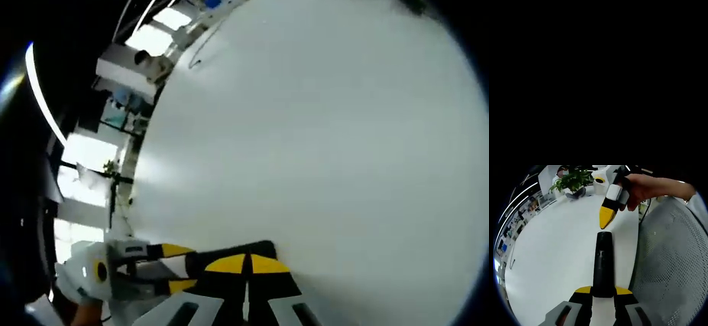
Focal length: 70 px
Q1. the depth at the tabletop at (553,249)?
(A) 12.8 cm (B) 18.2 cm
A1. B

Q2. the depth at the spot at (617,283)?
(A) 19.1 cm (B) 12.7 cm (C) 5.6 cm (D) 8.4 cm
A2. B

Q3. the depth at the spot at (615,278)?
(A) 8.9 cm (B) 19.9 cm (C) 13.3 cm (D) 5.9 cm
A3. C

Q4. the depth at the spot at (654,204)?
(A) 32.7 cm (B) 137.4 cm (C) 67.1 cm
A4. C

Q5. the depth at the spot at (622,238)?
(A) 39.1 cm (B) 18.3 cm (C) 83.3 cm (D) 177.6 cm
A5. B

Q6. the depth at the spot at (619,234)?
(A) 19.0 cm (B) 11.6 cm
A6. A

